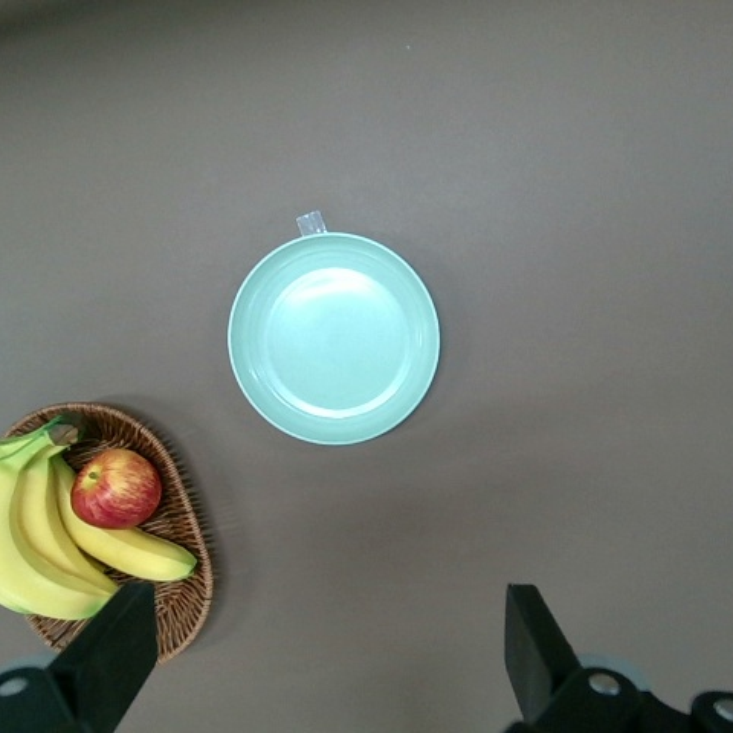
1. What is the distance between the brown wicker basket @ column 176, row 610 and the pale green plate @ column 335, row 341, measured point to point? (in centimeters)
around 32.1 cm
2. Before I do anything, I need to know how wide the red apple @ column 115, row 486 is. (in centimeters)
around 7.9 cm
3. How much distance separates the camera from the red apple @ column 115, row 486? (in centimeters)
around 53.1 cm
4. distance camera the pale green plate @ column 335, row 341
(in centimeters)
around 57.1 cm
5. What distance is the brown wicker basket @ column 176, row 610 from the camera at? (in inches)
around 23.8 in
